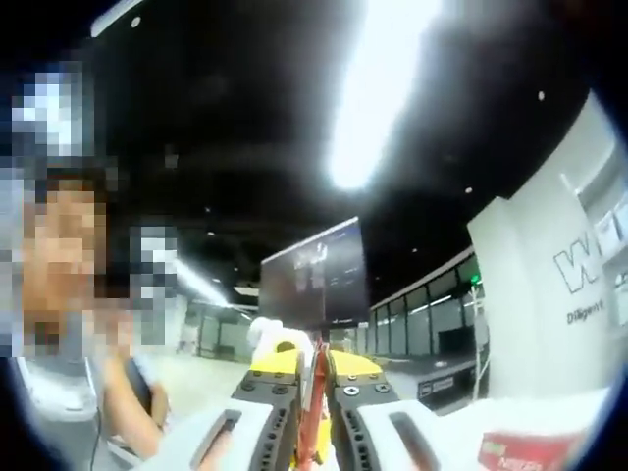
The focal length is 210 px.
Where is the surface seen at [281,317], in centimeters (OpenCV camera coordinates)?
(-13.4, 24.9, 77.6)

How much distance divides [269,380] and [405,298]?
516.8 cm

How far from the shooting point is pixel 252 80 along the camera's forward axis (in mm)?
1061

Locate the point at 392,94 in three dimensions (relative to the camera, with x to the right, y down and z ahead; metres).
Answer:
(0.501, -1.042, 0.988)

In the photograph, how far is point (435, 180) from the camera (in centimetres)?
177.5

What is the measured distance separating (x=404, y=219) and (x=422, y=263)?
1375 millimetres

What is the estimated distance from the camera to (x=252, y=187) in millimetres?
2056

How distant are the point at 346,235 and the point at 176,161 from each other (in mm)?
2044

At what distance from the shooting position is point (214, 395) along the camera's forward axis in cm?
211.8

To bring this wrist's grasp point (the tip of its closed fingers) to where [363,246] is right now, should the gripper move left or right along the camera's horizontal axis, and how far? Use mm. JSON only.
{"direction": "right", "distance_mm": 133}

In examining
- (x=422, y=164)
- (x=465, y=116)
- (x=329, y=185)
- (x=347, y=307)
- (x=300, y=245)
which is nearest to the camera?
(x=347, y=307)

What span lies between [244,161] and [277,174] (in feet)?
1.14

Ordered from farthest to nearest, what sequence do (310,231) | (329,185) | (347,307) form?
(310,231)
(329,185)
(347,307)

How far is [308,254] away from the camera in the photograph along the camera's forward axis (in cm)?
76.6

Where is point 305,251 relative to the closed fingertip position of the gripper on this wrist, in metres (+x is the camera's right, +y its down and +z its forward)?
(-0.048, -0.063, 0.655)

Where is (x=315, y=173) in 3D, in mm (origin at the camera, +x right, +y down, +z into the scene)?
(1, -771, 1879)

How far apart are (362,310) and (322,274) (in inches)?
7.94

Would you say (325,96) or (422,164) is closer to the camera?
(325,96)

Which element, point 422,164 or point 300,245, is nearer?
point 300,245

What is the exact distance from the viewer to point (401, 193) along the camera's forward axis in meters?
2.02

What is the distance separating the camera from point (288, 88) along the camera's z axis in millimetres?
1144

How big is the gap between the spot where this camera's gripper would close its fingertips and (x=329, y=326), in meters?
0.51

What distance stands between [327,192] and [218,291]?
403.2 cm

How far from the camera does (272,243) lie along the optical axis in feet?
9.74

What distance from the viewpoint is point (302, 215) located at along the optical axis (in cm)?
243.2

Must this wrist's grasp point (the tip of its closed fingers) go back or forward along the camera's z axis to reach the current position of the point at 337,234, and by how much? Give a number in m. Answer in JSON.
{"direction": "forward", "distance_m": 0.566}
